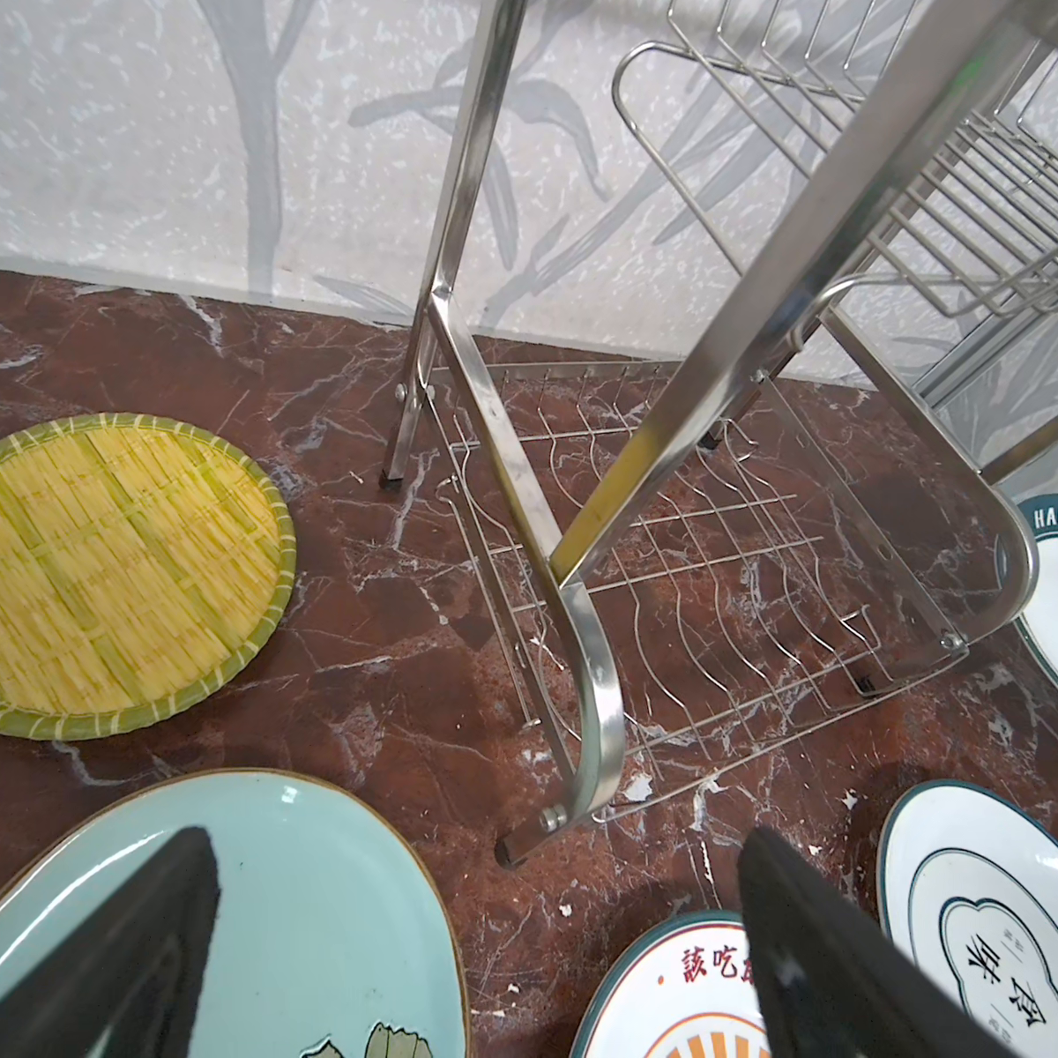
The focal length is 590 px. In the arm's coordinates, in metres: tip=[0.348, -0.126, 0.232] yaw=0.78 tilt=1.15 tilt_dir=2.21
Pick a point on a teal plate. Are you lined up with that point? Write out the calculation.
Teal plate: at (331, 967)
Where the gripper would land if it went straight down: (326, 970)
Offset right in the picture: about 0.002 m
Offset up in the picture: about 0.001 m
Picture right, in the arm's axes = (cos(yaw), sin(yaw)) = (cos(0.78), sin(0.78)) = (0.711, 0.703)
Picture up, in the arm's axes = (-sin(yaw), cos(yaw)) = (-0.703, 0.711)
Move = offset right * picture right + offset up * picture up = 0.002 * (0.711, 0.703) + 0.001 * (-0.703, 0.711) = (0.001, 0.002) m
Goal = tip + move = (0.348, -0.126) + (0.001, 0.002) = (0.349, -0.124) m
Distance to move = sqrt(0.001^2 + 0.002^2) = 0.002 m
Lined up (within 0.02 m)? 0.002 < 0.02, so yes
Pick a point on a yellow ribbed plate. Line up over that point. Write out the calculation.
Yellow ribbed plate: at (91, 582)
Where the gripper would land if it went straight down: (326, 970)
Offset right in the picture: about -0.144 m
Offset up in the picture: about 0.153 m
Picture right, in the arm's axes = (cos(yaw), sin(yaw)) = (cos(0.78), sin(0.78)) = (0.711, 0.703)
Picture up, in the arm's axes = (-sin(yaw), cos(yaw)) = (-0.703, 0.711)
Move = offset right * picture right + offset up * picture up = -0.144 * (0.711, 0.703) + 0.153 * (-0.703, 0.711) = (-0.210, 0.008) m
Goal = tip + move = (0.348, -0.126) + (-0.210, 0.008) = (0.138, -0.118) m
Distance to move = sqrt((-0.210)^2 + 0.008^2) = 0.210 m
Already lined up (within 0.02 m)? 0.210 >= 0.02, so no
